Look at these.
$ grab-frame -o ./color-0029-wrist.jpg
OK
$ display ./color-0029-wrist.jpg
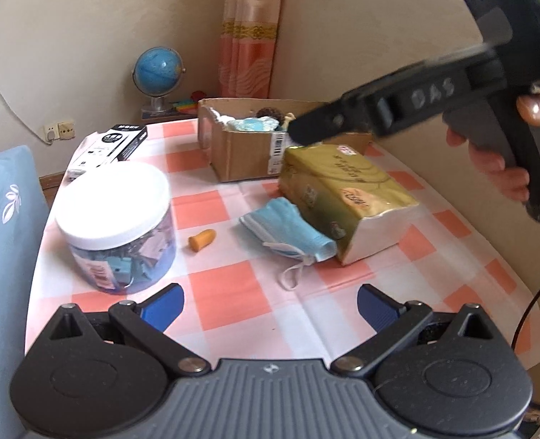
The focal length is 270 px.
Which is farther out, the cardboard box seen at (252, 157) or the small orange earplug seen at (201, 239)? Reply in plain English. That would be the cardboard box.
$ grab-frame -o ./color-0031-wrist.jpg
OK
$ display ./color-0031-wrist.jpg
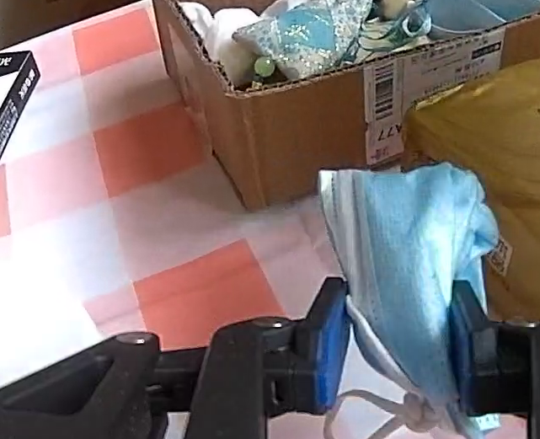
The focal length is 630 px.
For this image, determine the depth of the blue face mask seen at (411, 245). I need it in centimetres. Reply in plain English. Roughly 14.2 centimetres from the viewpoint.
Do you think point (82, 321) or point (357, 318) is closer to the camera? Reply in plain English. point (357, 318)
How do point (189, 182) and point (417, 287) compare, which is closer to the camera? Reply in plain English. Point (417, 287), I think.
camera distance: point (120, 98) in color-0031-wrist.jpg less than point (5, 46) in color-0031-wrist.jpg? yes
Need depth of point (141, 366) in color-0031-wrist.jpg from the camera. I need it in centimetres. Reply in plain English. Estimated at 9.3 centimetres.
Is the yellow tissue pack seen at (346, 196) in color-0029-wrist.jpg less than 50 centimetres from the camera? yes
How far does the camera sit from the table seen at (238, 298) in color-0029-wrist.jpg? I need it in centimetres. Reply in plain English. I'd estimate 20.6 centimetres.
